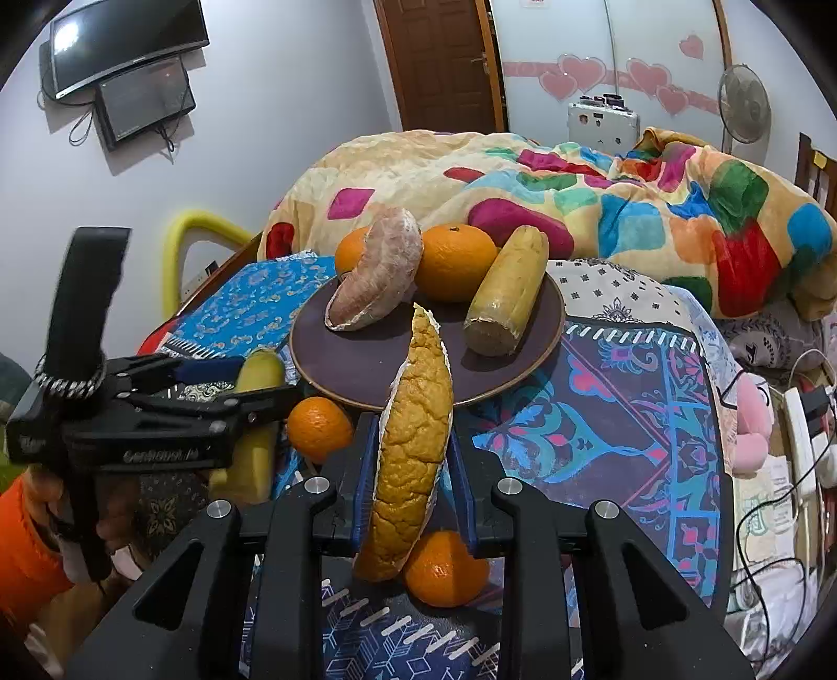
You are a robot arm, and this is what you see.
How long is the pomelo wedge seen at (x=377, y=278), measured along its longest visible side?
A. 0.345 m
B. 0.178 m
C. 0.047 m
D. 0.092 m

D.

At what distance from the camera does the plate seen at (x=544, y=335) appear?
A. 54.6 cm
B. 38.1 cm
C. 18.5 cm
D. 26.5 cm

C.

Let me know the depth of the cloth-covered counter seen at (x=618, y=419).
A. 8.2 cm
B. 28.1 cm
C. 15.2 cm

C.

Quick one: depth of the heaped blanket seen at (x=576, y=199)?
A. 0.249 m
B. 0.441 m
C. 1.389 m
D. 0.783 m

B.

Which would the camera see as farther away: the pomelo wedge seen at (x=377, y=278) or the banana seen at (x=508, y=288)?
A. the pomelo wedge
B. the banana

A.

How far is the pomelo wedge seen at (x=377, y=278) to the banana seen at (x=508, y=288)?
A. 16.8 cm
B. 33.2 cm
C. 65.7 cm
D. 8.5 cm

D.

